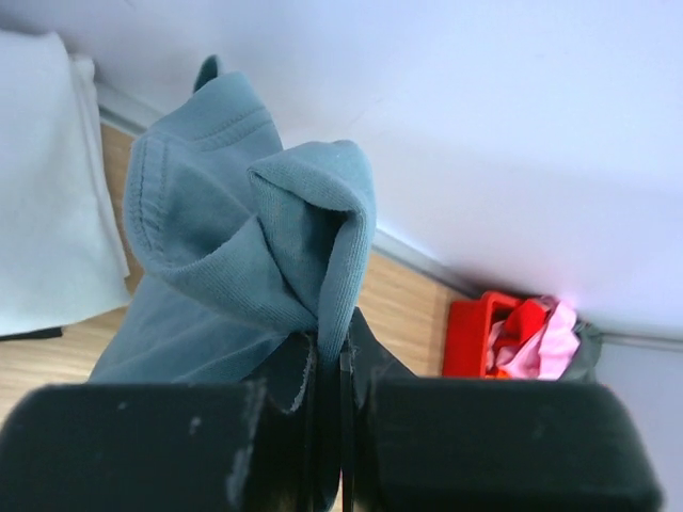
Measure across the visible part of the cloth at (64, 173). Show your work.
Actual size: about 20.9 cm
Edge pixels: (64, 48), (64, 323)
Apparent size = 323 - 48 = 275 px
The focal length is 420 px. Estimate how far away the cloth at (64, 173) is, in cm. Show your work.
Distance from the camera = focal length * actual size / apparent size = 420 * 20.9 / 275 = 31.9 cm
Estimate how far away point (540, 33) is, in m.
0.22
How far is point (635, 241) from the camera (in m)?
0.44
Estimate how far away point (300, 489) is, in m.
0.06
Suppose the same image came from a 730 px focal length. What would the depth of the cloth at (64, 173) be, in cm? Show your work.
Distance from the camera = focal length * actual size / apparent size = 730 * 20.9 / 275 = 55.5 cm
